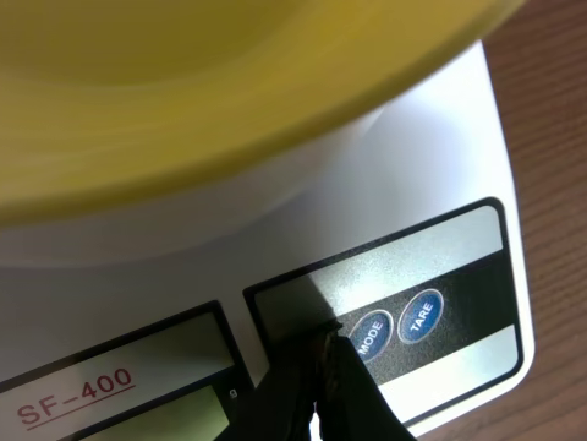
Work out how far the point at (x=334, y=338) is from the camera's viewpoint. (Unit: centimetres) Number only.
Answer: 9.1
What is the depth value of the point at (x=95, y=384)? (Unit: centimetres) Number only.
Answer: 8.6
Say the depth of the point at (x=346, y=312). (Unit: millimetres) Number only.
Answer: 95
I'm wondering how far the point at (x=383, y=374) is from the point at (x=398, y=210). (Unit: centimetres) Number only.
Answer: 4.3
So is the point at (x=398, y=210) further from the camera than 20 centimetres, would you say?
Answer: nope
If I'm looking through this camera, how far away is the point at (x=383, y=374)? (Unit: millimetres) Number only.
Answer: 101
